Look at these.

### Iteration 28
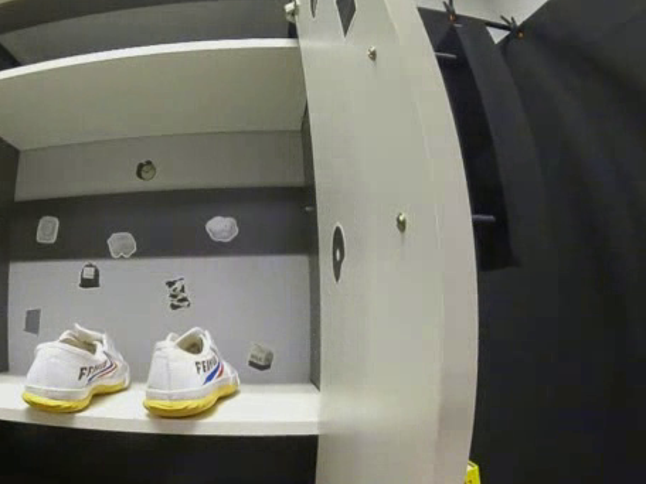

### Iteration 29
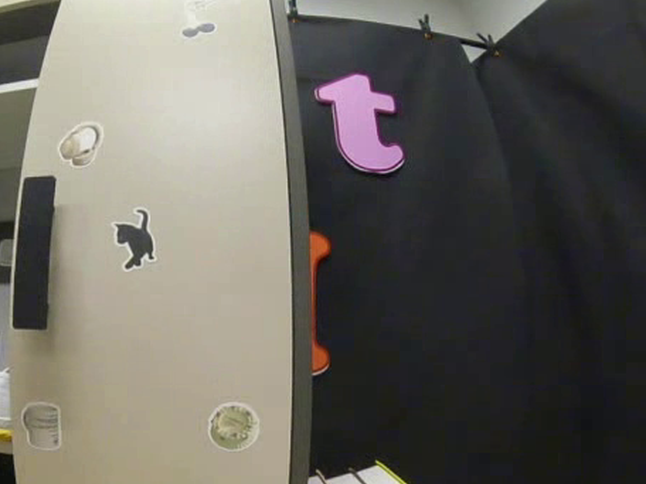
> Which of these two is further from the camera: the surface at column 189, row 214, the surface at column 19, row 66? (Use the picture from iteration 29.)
the surface at column 19, row 66
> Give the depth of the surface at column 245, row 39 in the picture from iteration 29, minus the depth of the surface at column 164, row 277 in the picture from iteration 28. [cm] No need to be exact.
-24 cm
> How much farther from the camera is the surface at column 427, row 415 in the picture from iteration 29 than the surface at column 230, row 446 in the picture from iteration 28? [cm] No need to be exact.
21 cm
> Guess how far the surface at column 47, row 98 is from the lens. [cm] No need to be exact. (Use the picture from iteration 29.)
38 cm
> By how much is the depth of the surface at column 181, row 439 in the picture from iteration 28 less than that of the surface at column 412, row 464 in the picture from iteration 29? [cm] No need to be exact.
19 cm
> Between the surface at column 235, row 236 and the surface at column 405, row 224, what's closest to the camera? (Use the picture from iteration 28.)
the surface at column 405, row 224
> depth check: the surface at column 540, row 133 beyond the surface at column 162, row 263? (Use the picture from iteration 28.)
yep
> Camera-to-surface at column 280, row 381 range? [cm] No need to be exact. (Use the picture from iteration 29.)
36 cm
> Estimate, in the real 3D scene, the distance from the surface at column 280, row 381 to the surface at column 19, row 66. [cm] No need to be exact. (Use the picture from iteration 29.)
69 cm
